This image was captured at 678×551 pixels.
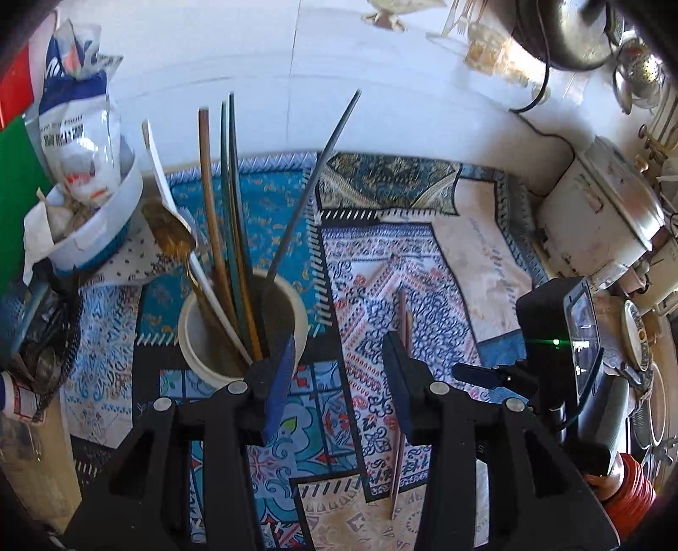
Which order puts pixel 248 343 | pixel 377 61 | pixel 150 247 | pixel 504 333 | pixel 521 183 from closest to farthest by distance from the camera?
pixel 248 343
pixel 377 61
pixel 150 247
pixel 504 333
pixel 521 183

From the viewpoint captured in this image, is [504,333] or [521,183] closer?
[504,333]

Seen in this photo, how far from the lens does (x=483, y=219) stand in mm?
424

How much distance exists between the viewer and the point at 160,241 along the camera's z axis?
5.68 inches

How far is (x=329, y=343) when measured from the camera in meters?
0.263

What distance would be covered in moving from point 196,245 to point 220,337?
0.078 m

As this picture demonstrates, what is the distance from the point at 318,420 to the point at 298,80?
1.240 ft

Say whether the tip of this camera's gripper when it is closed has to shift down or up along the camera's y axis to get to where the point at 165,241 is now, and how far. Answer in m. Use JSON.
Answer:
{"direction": "up", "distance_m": 0.056}

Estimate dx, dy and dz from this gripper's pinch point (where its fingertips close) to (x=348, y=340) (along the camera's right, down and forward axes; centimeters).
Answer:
(1.0, 3.6, 13.7)

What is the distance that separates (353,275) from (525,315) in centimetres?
22.1

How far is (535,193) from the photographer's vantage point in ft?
1.486

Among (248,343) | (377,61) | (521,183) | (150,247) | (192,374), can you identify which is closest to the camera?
(248,343)

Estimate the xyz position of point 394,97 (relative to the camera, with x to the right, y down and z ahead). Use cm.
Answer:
(7.3, -23.4, 28.5)

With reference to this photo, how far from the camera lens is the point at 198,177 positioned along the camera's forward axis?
0.314m

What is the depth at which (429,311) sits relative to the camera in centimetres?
30.2

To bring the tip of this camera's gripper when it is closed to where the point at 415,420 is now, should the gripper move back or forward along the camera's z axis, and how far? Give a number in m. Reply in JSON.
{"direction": "back", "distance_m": 0.062}

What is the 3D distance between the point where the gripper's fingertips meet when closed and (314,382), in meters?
0.131

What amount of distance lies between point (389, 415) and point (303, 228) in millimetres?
249

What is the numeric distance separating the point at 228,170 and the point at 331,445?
245 millimetres

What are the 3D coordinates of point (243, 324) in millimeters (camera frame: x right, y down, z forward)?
(-75, 40, 190)

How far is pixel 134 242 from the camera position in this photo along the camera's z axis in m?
0.268

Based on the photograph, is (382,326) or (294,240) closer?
(382,326)

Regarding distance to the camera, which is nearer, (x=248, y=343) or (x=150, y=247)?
(x=248, y=343)

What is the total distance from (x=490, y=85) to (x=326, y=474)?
1.713 feet

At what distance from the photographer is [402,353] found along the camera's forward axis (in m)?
0.099

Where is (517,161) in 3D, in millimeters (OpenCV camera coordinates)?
(346, -216, 385)

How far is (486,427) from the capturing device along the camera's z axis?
61 millimetres
